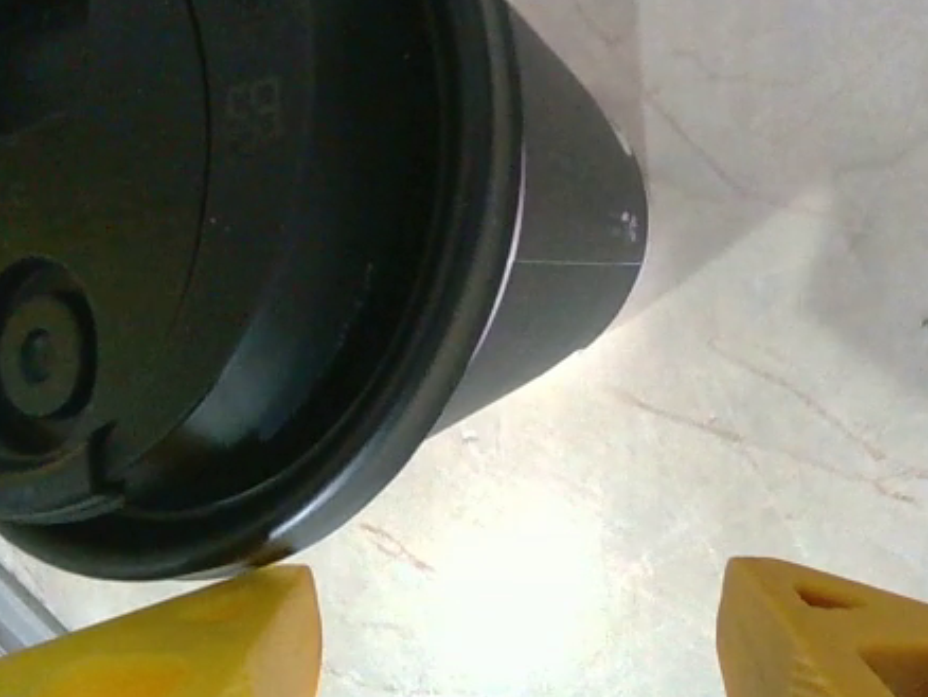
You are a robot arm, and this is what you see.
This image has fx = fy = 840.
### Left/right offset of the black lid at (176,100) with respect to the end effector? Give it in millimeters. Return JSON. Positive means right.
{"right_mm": -31}

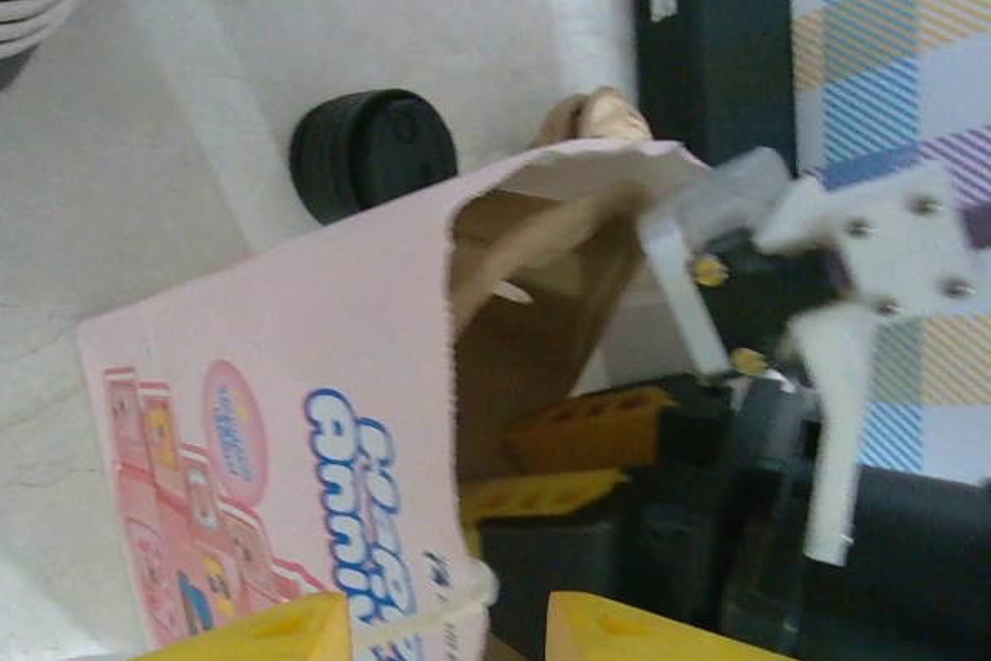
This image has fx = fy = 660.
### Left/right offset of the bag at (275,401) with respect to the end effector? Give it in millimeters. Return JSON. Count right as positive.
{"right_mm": -46}

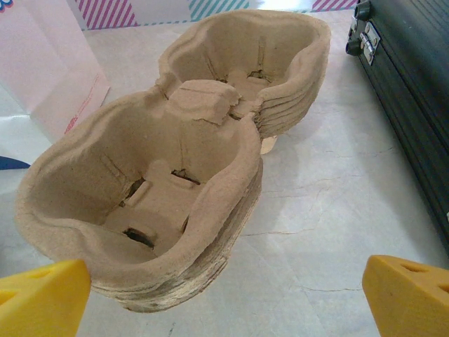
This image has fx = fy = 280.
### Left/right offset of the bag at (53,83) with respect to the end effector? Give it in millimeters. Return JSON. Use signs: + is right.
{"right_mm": -132}

